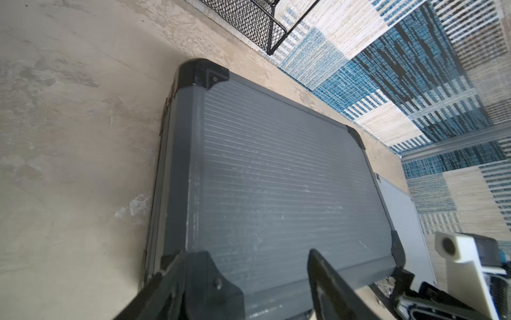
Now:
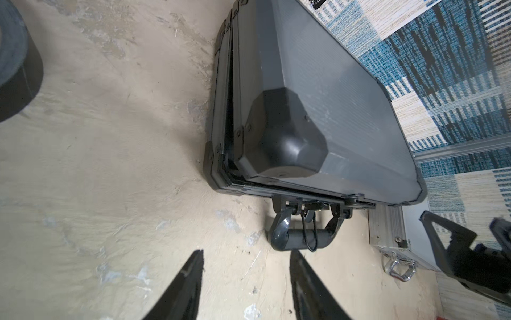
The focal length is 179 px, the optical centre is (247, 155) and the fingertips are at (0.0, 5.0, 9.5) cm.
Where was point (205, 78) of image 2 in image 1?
[152, 164]
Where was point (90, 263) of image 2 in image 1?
out of view
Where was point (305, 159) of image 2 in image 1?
out of view
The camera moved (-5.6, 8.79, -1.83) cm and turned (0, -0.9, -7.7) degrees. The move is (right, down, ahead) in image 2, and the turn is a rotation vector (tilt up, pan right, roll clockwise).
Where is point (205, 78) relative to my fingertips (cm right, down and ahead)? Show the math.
Same point in image 1: (152, 164)
Lens distortion: small, but non-square pixels can throw off triangulation
Depth by eye ≈ 23.3 cm
Right of the camera ≈ -5.5 cm
Down from the camera ≈ -9.4 cm
Offset = (right, down, depth) − fingertips = (-5.5, -9.4, 23.3) − (0.0, 5.0, 9.5) = (-5.5, -14.4, 13.8) cm
Is that point where the fingertips would close? no
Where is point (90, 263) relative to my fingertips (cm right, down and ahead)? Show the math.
Same point in image 1: out of view, so can't triangulate
Depth by eye ≈ 13.5 cm
Right of the camera ≈ -11.9 cm
Down from the camera ≈ 7.6 cm
Offset = (right, down, depth) − fingertips = (-11.9, 7.6, 13.5) − (0.0, 5.0, 9.5) = (-11.9, 2.6, 4.0) cm
Is that point where the fingertips would close? no
